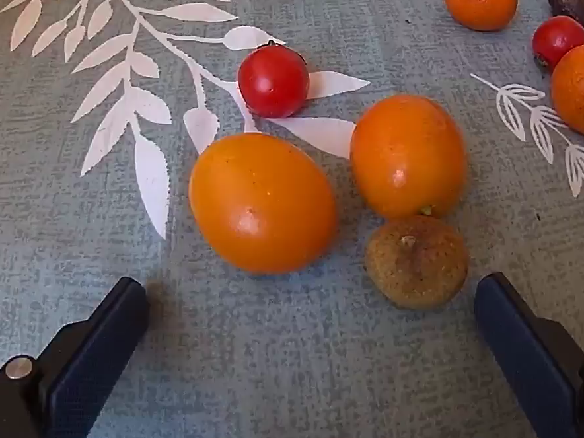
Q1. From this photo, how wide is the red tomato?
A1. About 2.6 cm.

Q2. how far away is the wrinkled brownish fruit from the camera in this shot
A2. 9.9 cm, roughly.

